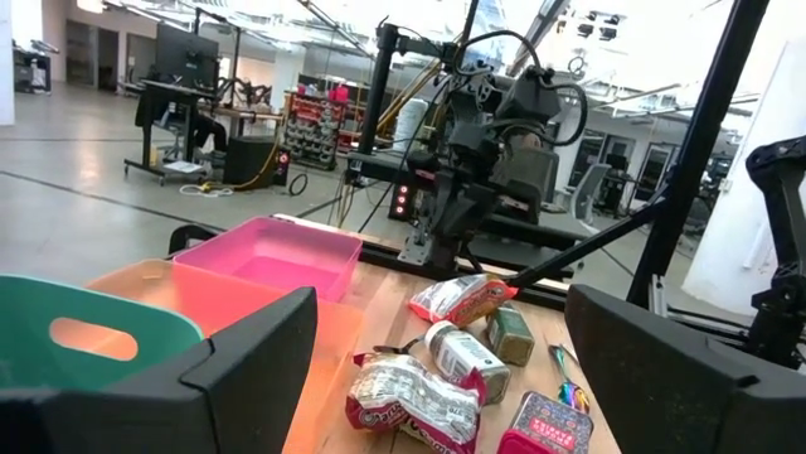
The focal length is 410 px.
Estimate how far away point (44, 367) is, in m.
0.268
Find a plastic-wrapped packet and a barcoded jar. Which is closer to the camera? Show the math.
Plastic-wrapped packet: at (398, 396), depth ≈ 33.8 cm
Barcoded jar: at (460, 353), depth ≈ 45.1 cm
Compare the depths: 33.8 < 45.1
Answer: plastic-wrapped packet
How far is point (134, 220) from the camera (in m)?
3.082
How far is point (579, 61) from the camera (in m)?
4.809
